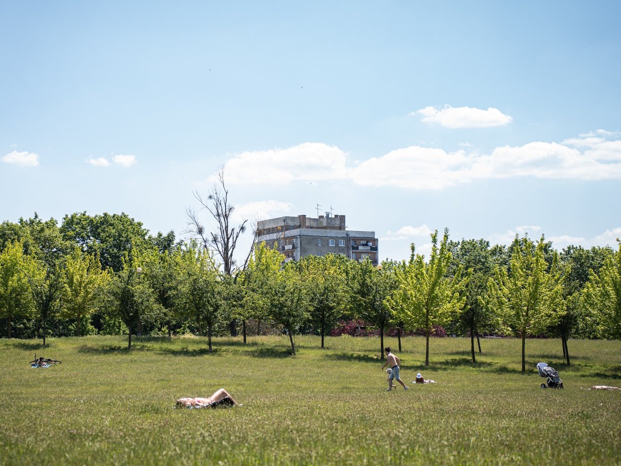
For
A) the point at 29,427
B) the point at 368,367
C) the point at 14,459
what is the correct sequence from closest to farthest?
the point at 14,459 → the point at 29,427 → the point at 368,367

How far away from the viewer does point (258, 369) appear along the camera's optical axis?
39.2 meters

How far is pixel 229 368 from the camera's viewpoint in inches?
1536

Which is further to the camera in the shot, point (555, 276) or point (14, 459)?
point (555, 276)

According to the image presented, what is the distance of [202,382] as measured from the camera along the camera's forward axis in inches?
1186

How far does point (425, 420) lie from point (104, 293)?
42.9m

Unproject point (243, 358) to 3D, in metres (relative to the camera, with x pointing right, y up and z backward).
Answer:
(-5.31, -10.00, -46.03)

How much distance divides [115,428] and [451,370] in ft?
112

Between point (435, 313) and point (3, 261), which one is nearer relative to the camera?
point (435, 313)

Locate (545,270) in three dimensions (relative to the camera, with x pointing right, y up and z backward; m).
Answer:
(17.74, -2.82, -45.48)

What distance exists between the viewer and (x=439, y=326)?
7964 centimetres

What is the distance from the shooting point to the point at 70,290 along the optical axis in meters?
57.8

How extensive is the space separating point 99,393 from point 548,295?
111 feet

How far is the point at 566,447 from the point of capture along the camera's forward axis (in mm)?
11781

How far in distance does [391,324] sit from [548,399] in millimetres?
29800

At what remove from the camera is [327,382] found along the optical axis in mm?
32752

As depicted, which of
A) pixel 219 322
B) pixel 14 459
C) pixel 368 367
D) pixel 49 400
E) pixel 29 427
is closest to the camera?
pixel 14 459

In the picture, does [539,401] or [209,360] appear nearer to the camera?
[539,401]

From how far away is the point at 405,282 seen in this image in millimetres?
48186

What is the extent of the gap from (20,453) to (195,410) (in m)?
5.99

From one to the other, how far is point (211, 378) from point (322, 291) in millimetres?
23820

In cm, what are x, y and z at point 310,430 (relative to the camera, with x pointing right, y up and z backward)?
(-1, -430, -1273)

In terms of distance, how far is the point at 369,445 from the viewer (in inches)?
447
